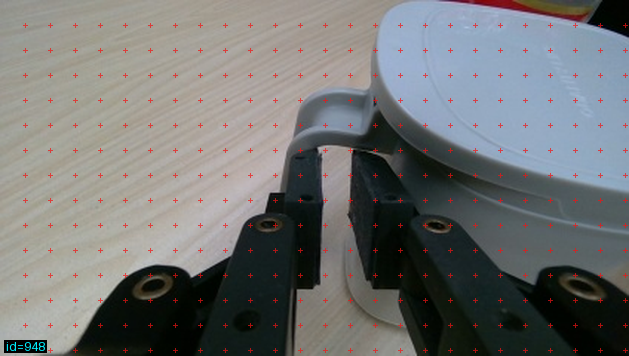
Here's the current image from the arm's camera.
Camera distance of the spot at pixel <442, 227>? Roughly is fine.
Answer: around 0.08 meters
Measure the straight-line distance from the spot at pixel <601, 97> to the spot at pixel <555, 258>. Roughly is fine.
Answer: around 0.05 meters
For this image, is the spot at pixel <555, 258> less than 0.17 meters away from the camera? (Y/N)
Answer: Y
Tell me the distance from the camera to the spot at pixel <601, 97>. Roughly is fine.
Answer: around 0.09 meters
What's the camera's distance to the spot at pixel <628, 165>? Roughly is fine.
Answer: around 0.08 meters
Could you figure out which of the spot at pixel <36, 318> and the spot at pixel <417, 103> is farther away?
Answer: the spot at pixel <36, 318>
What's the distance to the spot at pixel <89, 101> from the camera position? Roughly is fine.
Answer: around 0.22 meters
